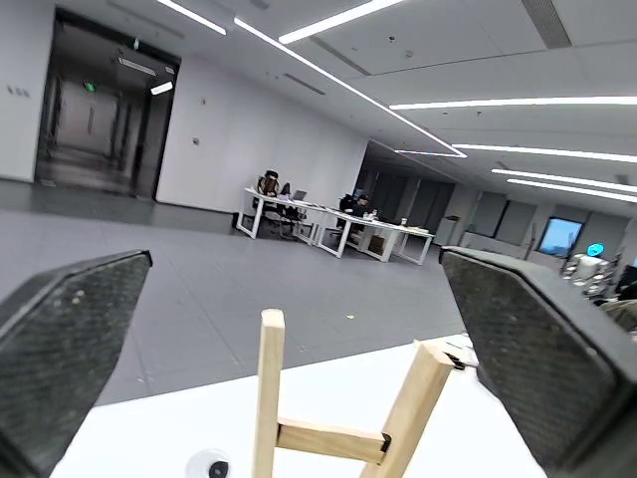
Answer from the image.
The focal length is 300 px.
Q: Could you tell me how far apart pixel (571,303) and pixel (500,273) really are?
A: From pixel (571,303) to pixel (500,273) it is 0.015 m.
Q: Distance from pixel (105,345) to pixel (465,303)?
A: A straight line from pixel (465,303) to pixel (105,345) would be 0.095 m long.
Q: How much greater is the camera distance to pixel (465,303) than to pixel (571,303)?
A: Measured from the camera, pixel (465,303) sits behind pixel (571,303) by 0.028 m.
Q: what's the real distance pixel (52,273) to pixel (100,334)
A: Going straight from pixel (52,273) to pixel (100,334) covers 0.019 m.
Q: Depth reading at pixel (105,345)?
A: The image puts pixel (105,345) at a depth of 0.076 m.
